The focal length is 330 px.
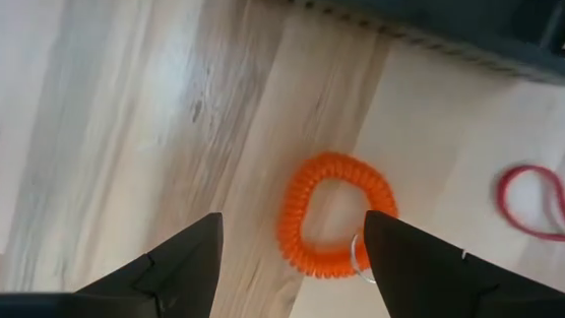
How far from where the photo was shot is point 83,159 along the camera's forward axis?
136mm

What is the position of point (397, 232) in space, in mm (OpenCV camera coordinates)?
(31, 20, 88)

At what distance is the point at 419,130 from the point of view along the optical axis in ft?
0.465

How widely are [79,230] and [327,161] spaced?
11.3 cm

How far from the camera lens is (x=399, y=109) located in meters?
0.140

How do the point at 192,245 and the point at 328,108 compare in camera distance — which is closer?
the point at 192,245

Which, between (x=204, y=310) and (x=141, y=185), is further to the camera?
(x=141, y=185)

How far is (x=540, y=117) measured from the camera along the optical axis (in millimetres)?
143

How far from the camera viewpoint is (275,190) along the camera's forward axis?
0.142 meters

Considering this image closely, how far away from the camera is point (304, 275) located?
5.80 inches

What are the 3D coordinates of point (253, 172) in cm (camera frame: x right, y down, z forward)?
(-1.3, 0.6, 14.1)

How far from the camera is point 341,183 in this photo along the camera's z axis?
0.143 meters

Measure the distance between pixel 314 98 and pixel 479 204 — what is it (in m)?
0.087

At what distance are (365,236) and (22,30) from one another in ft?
0.509

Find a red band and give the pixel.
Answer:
(541, 201)

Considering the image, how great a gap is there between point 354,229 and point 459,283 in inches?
3.23

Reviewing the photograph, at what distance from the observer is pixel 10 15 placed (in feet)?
0.421
